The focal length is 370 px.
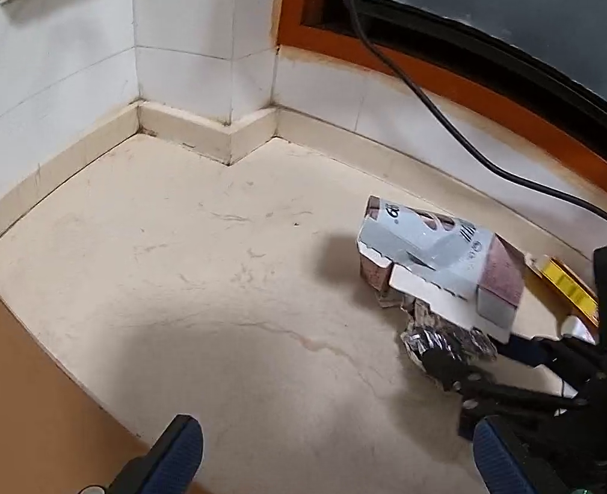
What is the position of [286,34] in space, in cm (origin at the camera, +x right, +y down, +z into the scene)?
(-2.3, -23.4, 35.7)

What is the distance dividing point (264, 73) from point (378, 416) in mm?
360

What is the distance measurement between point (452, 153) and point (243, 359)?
0.279m

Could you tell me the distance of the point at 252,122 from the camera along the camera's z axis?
15.67 inches

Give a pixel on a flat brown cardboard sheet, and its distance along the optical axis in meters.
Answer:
(33, 431), 0.177 meters

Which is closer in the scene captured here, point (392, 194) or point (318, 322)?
point (318, 322)

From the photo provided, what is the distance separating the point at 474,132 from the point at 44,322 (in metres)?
0.413

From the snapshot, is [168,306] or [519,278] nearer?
[519,278]

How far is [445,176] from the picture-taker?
368 millimetres

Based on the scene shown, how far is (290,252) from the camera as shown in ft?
1.043

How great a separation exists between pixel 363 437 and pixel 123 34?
18.70 inches

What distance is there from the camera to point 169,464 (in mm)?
81

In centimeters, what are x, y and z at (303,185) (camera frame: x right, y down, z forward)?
(-0.1, -6.5, 38.6)

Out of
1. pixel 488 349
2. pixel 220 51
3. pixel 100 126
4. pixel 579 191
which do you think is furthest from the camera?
pixel 100 126

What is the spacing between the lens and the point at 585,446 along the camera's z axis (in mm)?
103

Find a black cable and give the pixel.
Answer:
[455, 134]

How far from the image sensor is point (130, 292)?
0.272m

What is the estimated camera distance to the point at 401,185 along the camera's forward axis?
40.2cm

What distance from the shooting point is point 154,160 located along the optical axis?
399mm

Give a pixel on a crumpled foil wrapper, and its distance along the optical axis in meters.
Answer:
(440,342), 0.232 meters
